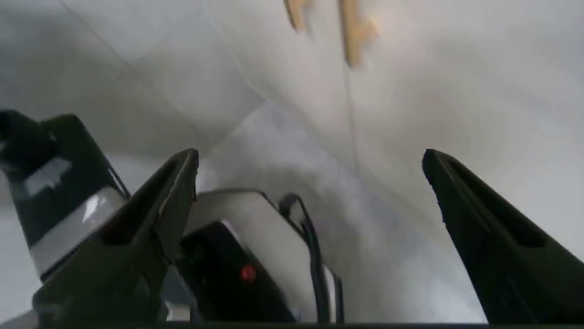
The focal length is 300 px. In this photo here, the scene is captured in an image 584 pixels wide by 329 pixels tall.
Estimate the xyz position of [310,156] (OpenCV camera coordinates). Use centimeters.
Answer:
(5.5, -2.1, 84.4)

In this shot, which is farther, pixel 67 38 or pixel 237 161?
pixel 237 161

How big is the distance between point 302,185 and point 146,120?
0.436 meters

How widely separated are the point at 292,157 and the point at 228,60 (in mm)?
315

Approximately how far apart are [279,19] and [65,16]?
387 millimetres

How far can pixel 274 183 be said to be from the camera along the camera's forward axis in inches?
33.77

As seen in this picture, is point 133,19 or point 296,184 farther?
point 296,184

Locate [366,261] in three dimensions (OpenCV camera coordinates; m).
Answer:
(0.180, 0.234, 0.715)

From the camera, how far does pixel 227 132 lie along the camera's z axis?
3.105 ft

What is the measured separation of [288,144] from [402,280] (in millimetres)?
460

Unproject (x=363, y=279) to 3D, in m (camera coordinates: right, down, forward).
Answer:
(0.171, 0.272, 0.705)

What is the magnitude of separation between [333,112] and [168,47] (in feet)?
1.328

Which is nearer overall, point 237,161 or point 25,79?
point 25,79

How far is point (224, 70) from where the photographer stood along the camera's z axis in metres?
0.801

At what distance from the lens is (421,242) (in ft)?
2.271

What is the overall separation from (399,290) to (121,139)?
755 mm

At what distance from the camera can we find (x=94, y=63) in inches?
23.37

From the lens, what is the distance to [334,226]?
76.5 cm

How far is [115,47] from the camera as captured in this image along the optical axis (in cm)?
59.9

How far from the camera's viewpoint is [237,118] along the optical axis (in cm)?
93.5

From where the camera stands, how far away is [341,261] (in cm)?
73.2
